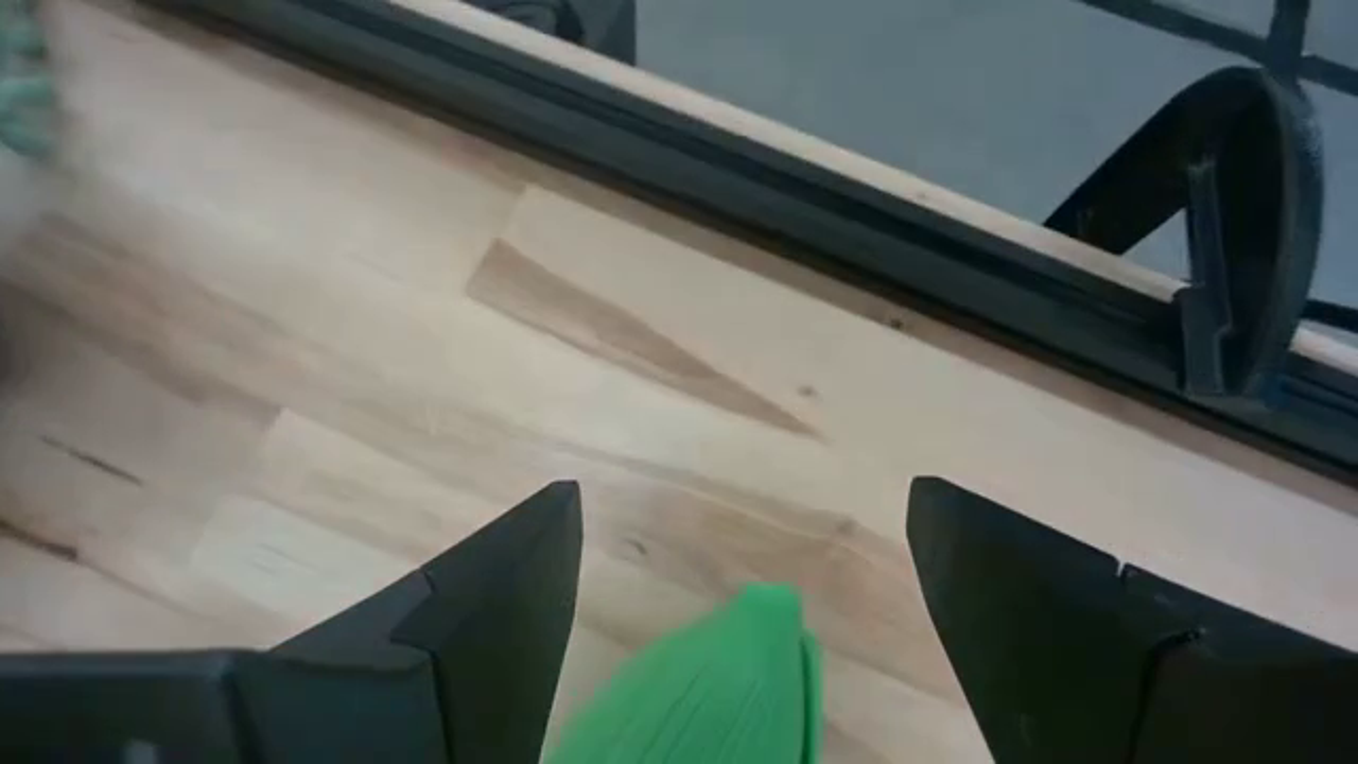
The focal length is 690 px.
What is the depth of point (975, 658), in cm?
8.7
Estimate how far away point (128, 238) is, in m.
0.192
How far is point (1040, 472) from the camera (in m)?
0.184
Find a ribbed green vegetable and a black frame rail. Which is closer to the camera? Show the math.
Ribbed green vegetable: pixel (709, 701), depth ≈ 12.5 cm
Black frame rail: pixel (879, 242), depth ≈ 18.8 cm
Depths: 12.5 < 18.8
Closer: ribbed green vegetable
